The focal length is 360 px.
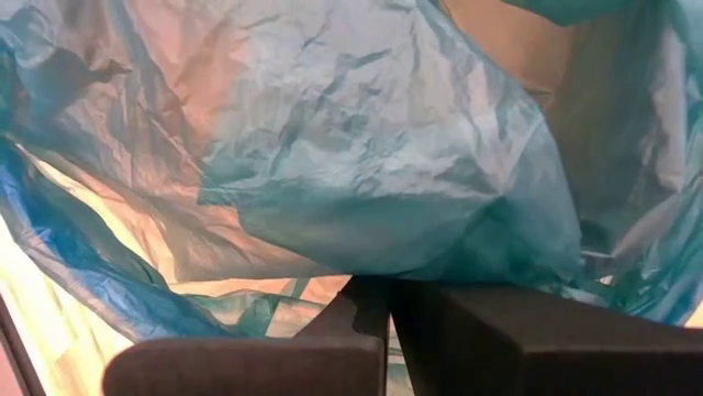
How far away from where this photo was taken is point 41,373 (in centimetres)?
35.0

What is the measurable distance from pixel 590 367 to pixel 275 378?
37 mm

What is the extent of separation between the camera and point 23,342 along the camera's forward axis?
0.364 metres

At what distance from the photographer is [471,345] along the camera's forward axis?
0.058 m

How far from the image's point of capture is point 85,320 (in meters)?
0.355

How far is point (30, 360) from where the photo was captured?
1.169 ft

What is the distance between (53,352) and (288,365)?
1.477 ft

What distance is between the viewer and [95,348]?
34.4 cm

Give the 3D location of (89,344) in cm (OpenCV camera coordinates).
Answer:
(-25.9, 14.3, 34.7)

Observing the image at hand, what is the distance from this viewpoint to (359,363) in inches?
1.55

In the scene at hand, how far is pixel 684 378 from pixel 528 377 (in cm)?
1.6

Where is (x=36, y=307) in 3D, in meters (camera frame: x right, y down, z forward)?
(-0.334, 0.114, 0.373)

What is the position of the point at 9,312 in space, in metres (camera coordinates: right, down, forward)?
(-0.368, 0.121, 0.378)

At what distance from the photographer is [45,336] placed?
36.0 centimetres

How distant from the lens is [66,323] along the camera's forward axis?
14.15 inches
